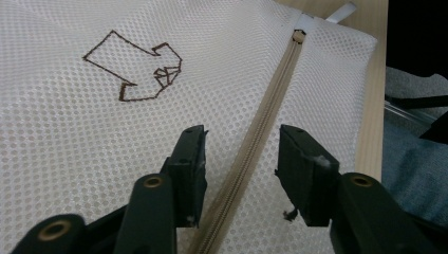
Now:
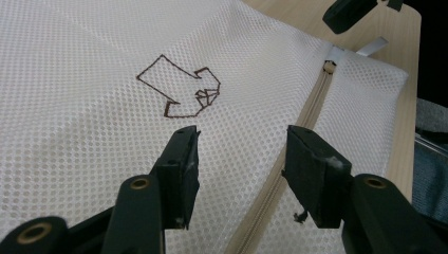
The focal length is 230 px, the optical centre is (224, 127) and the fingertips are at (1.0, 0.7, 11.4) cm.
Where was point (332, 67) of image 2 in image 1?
[302, 36]
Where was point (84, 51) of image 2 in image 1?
[16, 29]
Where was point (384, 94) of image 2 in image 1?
[354, 62]
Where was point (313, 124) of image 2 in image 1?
[281, 97]
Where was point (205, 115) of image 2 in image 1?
[166, 96]
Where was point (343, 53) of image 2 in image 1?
[313, 21]
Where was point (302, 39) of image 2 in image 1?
[270, 7]
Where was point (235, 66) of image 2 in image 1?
[197, 39]
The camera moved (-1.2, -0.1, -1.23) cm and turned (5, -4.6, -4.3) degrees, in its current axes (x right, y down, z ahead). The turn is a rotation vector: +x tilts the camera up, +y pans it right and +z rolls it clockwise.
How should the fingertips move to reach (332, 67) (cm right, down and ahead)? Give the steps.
Match in image 1: (302, 36)
Lens distortion: small
Without the rotation = (302, 36) rotated by (-5, 4.6, 4.3) degrees = (327, 63)
Parallax in x = 327 - 332 = -5 px, too small to triangulate
Depth ≈ 22.8 cm
Right of the camera = (x - centre x) × depth / focal length = (332 - 224) × 22.8 / 230 = 10.7 cm
Down from the camera = (y - centre y) × depth / focal length = (67 - 127) × 22.8 / 230 = -5.9 cm
Offset = (right, down, depth) - fingertips = (10.7, -5.9, 22.8) - (1.0, 0.7, 11.4) = (9.7, -6.6, 11.4) cm
Would closing now pinch that exact spot? no
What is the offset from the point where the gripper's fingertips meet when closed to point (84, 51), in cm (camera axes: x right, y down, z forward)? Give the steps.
Match in image 1: (16, 29)
Lens distortion: small
Without the rotation = (16, 29) rotated by (-5, 4.6, 4.3) degrees = (60, 44)
Parallax in x = 60 - 84 = -24 px
Pixels from centre = 60 - 224 = -164 px
Depth = (focal length × move right - pixels from centre × move ahead) / parallax = (230 × (-1.2) - (-164) × (-1.23)) / (-24) = (-276 - 201.72) / (-24) = -477.72 / (-24) = 19.9 cm
Right of the camera = (x - centre x) × depth / focal length = (84 - 224) × 19.9 / 230 = -12.1 cm
Down from the camera = (y - centre y) × depth / focal length = (51 - 127) × 19.9 / 230 = -6.6 cm
Offset = (right, down, depth) - fingertips = (-12.1, -6.6, 19.9) - (1.0, 0.7, 11.4) = (-13.1, -7.3, 8.5) cm
Would closing now pinch that exact spot? no
